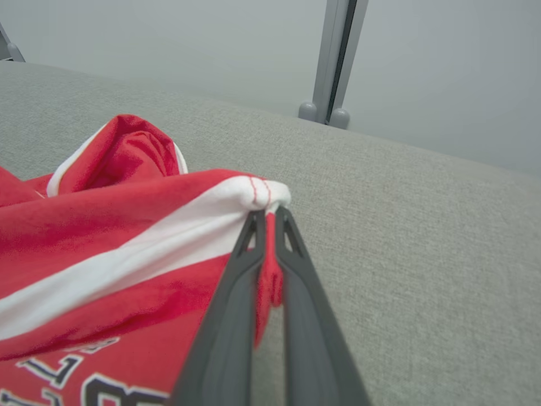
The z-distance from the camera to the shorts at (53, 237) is 13.7 cm.
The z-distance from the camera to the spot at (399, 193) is 23.4 cm.
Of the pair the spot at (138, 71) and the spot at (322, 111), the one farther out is the spot at (138, 71).
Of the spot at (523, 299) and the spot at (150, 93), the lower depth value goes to the spot at (523, 299).
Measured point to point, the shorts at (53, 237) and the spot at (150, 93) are 27.8 cm apart.
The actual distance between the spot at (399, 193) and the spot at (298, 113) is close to 42.0 cm.
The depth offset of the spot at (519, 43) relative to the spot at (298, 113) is -21.7 cm.
